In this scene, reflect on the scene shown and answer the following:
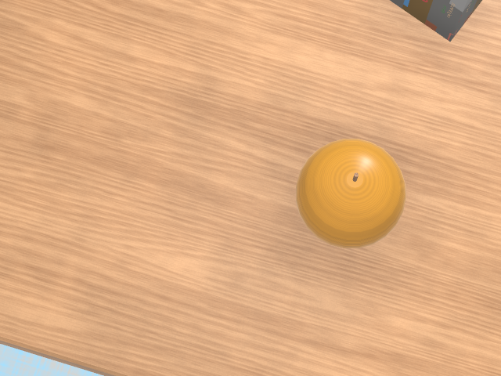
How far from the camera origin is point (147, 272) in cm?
74.3

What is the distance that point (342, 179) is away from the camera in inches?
27.41

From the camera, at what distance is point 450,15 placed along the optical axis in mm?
752

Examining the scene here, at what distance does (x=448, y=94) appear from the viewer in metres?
0.775

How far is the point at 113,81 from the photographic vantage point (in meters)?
0.777

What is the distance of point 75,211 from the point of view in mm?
754

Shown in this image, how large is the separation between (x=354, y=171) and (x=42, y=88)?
8.55 inches

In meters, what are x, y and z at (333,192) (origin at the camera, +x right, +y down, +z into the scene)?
(0.048, 0.002, 0.696)

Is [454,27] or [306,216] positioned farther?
[454,27]

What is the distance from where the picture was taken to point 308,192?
0.705 meters

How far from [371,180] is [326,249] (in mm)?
70

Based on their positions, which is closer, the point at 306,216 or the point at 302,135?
the point at 306,216

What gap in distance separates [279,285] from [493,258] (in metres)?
0.134

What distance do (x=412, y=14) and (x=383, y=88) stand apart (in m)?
0.055

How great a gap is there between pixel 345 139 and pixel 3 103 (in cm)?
22.5

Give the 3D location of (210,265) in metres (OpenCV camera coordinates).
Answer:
(-0.025, 0.048, 0.745)

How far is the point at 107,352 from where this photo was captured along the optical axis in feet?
2.395

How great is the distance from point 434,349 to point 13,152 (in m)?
0.291

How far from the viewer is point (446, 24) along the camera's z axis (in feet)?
2.515

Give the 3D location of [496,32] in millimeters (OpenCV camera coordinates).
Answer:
(162, -102, 787)
